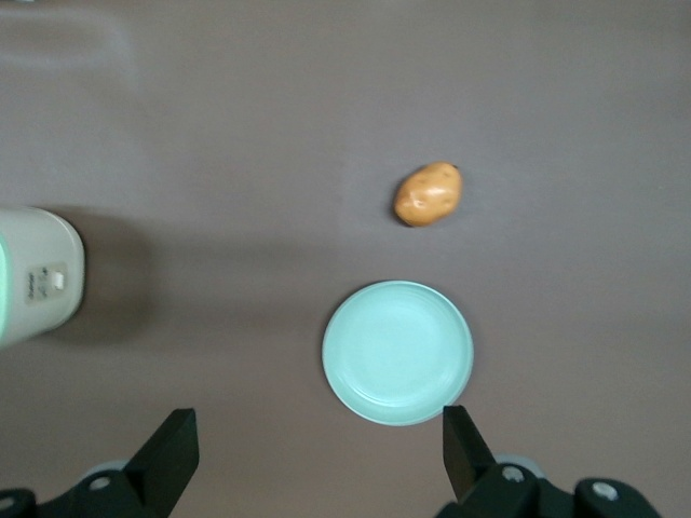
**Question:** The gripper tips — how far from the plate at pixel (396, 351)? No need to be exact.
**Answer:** 43 centimeters

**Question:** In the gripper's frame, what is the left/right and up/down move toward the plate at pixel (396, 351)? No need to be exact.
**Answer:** right by 7 centimeters; down by 12 centimeters

